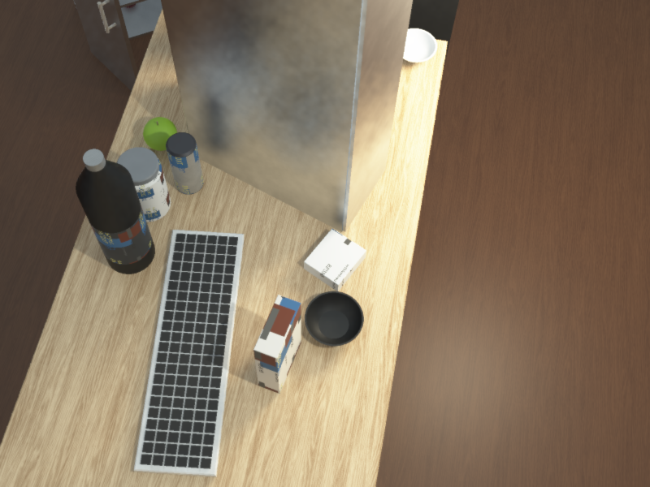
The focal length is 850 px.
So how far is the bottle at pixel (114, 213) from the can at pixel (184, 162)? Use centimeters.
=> ~21 centimetres
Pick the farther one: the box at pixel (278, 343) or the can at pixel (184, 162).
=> the can
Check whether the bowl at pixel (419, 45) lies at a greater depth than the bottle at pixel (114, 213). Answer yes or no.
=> yes
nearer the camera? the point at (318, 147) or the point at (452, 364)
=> the point at (318, 147)
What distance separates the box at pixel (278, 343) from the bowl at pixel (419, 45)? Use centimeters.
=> ~79 centimetres
